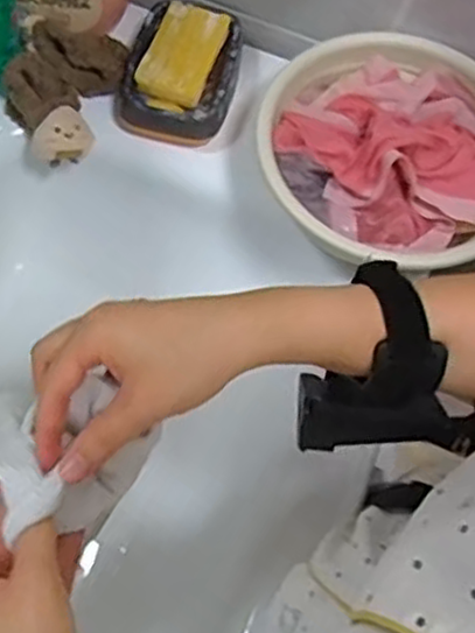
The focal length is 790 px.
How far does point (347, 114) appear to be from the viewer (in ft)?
2.07

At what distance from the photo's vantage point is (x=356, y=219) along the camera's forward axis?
0.61 metres

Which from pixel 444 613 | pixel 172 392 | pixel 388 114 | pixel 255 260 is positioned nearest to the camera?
pixel 444 613

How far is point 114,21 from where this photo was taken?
26.25 inches

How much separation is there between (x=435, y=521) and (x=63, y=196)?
0.46 meters

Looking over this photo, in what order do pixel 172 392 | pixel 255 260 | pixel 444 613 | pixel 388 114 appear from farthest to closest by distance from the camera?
pixel 255 260
pixel 388 114
pixel 172 392
pixel 444 613

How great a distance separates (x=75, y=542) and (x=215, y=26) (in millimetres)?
444

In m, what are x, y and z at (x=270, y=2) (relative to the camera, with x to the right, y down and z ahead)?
(0.030, -0.280, 0.678)

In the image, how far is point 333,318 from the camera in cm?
39.1

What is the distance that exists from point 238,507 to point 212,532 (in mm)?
27

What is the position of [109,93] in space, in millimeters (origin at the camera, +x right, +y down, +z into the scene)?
(-113, -198, 671)

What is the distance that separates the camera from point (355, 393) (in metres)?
0.43

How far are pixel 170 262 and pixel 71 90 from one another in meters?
0.18

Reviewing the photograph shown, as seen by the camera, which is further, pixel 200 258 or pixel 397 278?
pixel 200 258

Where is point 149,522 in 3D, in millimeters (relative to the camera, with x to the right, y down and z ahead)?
(-72, 159, 655)

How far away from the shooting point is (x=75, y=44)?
65.0 centimetres

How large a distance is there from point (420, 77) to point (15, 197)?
0.37 m

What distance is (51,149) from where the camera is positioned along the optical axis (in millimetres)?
639

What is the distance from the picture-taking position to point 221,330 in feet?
1.27

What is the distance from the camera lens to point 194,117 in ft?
2.11

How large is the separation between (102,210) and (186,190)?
82 millimetres

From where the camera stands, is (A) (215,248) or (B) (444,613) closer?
(B) (444,613)
